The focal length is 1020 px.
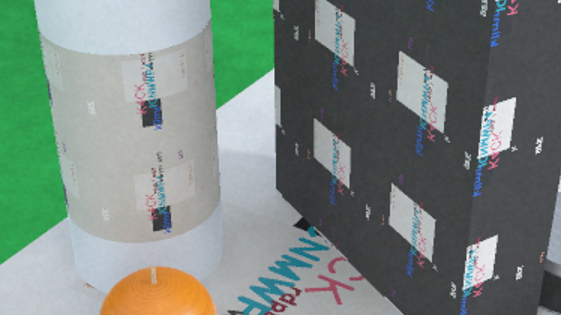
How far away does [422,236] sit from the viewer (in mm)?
528

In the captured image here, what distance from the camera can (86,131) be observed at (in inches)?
21.01

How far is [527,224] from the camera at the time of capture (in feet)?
1.673

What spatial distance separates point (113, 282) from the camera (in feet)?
1.924

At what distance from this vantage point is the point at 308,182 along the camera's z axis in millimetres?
630

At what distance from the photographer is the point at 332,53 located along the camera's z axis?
55.8 cm

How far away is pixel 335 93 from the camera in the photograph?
22.36 inches

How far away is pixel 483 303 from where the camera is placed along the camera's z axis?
524 millimetres

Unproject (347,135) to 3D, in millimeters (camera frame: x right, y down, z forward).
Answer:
(37, -12, 569)

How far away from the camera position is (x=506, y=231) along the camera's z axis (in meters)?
0.504

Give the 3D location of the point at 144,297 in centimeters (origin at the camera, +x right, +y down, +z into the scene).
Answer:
(-6.6, 6.9, 50.7)
